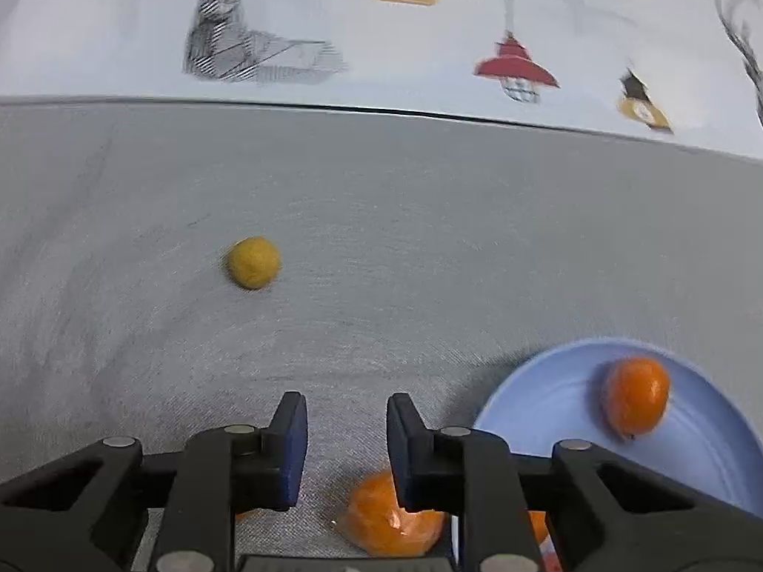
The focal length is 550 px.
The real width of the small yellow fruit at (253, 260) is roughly 2.7 cm.
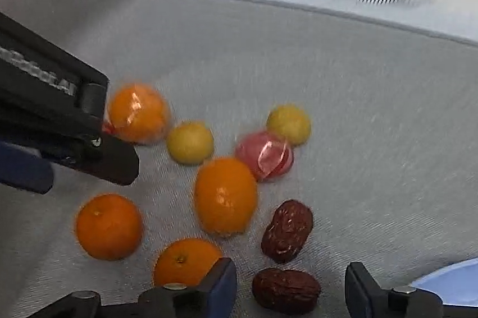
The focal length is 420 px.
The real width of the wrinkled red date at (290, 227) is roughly 2.1 cm.
